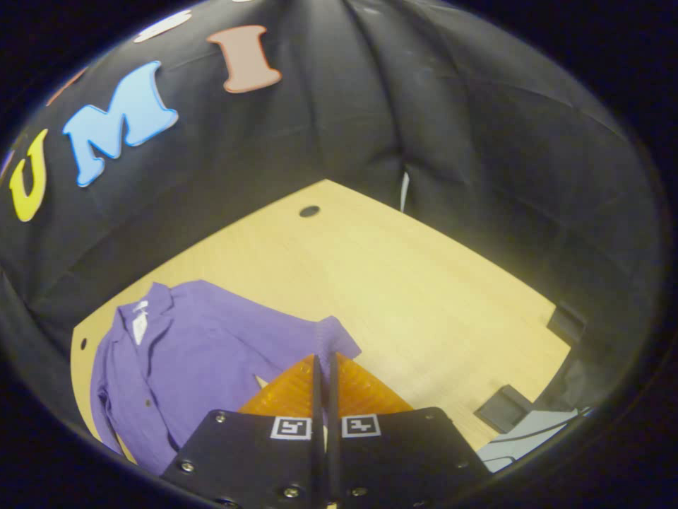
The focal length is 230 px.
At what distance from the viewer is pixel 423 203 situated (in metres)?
0.671

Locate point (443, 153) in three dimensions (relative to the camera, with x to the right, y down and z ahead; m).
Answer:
(0.285, -0.307, 0.510)

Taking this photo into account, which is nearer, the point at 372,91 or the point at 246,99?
the point at 246,99

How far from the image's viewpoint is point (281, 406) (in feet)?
0.246

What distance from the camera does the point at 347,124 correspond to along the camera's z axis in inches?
21.95

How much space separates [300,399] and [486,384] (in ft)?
0.779

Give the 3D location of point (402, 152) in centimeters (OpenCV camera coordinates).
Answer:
(20.5, -36.2, 62.6)

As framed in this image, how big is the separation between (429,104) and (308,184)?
1.464ft

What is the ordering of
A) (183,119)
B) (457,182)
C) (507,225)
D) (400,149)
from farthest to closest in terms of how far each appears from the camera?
(400,149) → (457,182) → (507,225) → (183,119)

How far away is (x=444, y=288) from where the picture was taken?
11.94 inches

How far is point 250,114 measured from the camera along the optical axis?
441 millimetres

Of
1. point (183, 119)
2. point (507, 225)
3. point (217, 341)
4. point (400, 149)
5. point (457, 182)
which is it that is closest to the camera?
point (217, 341)

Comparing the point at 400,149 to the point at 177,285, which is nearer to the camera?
the point at 177,285

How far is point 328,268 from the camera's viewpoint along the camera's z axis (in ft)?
1.244

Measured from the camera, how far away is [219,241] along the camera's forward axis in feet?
1.699

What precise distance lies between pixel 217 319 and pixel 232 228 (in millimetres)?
316

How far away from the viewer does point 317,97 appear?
487 mm

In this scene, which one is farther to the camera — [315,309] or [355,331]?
[315,309]

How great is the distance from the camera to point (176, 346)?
0.276 meters

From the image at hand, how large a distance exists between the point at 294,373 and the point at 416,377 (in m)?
0.177

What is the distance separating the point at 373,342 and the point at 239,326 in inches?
7.95

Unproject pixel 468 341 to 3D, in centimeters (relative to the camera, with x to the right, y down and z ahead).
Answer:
(16.6, 12.2, 23.3)

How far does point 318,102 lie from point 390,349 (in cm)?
67.2
